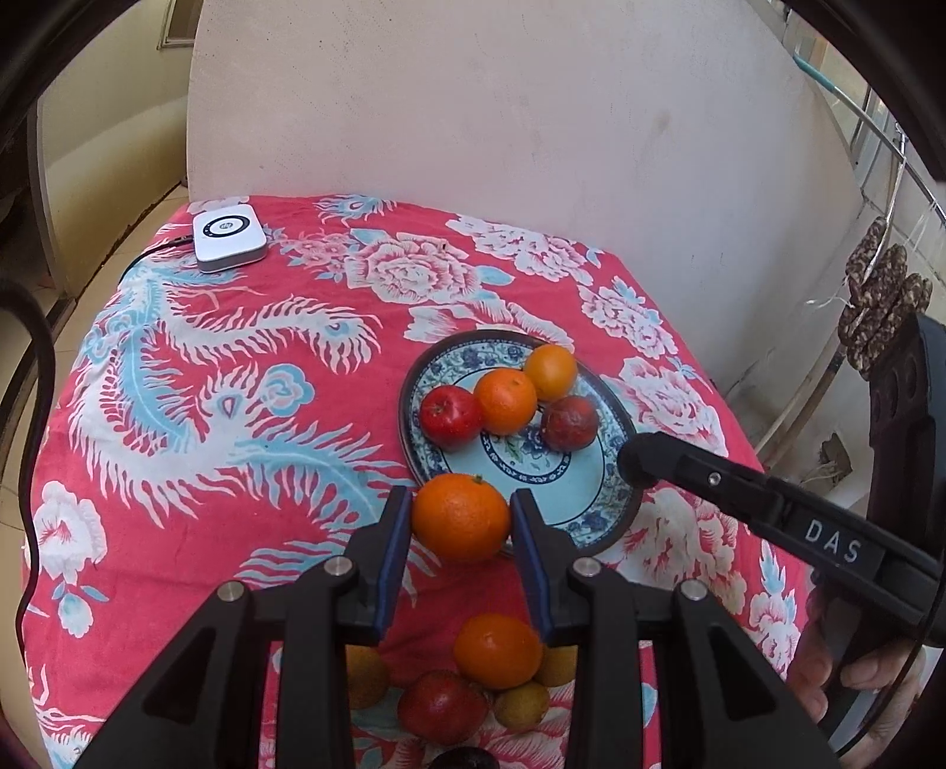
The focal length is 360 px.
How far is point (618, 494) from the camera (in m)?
0.187
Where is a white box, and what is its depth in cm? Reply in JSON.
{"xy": [229, 238], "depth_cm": 22.2}
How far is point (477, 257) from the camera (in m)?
0.327
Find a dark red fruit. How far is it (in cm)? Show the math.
Pixel: (569, 422)
Endpoints: (560, 399), (578, 450)
Size in pixels = sqrt((578 - 560)^2 + (450 - 399)^2) = 54 px
True size ≈ 2.9 cm
Distance from the camera = focal length * true size / size in pixels = 360 * 2.9 / 54 = 19.3 cm
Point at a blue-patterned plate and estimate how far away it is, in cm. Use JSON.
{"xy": [577, 491], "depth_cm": 18.8}
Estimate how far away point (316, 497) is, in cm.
15.0
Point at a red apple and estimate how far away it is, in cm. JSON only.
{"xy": [444, 707], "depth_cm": 9.0}
